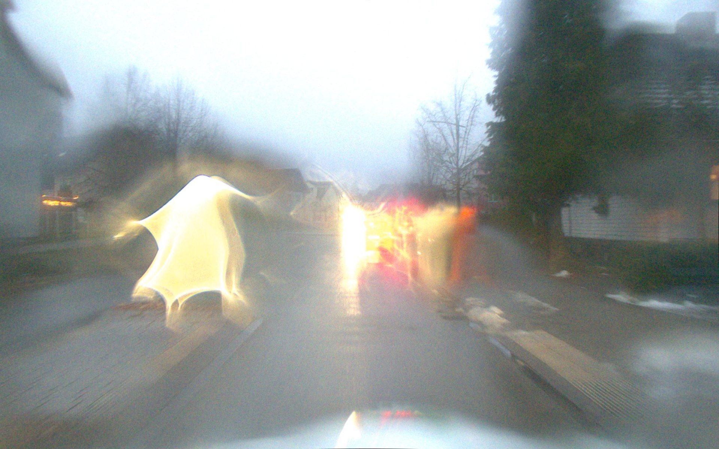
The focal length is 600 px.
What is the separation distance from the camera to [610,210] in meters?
21.0

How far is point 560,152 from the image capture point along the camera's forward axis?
49.1 feet

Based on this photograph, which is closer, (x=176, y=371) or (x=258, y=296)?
(x=176, y=371)

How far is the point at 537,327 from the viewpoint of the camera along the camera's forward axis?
8691 millimetres

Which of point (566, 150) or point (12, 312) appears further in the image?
point (566, 150)

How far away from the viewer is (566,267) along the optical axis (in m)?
16.5

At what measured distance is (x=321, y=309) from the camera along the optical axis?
34.4ft

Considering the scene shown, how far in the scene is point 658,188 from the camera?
17.1 meters

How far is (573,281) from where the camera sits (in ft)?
48.2

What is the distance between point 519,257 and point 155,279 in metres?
14.6

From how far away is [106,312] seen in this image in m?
9.00

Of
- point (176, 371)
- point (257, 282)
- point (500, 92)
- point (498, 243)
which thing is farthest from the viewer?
point (498, 243)

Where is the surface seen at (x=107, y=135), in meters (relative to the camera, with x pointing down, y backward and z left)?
(-3.30, -24.55, 10.47)

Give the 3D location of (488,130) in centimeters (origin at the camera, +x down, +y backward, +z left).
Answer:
(-245, -1715, -349)

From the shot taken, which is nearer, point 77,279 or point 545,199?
point 77,279

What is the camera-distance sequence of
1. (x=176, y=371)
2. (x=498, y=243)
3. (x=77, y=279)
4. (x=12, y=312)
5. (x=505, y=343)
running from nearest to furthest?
(x=12, y=312) → (x=176, y=371) → (x=505, y=343) → (x=77, y=279) → (x=498, y=243)

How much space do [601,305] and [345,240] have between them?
16866 millimetres

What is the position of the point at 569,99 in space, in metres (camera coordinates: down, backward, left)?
(-2.95, -15.47, -5.22)

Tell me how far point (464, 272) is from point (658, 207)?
228 inches

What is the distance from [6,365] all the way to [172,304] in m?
3.62

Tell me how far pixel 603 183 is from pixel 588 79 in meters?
2.61

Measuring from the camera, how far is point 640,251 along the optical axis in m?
11.1

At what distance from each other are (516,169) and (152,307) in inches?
390
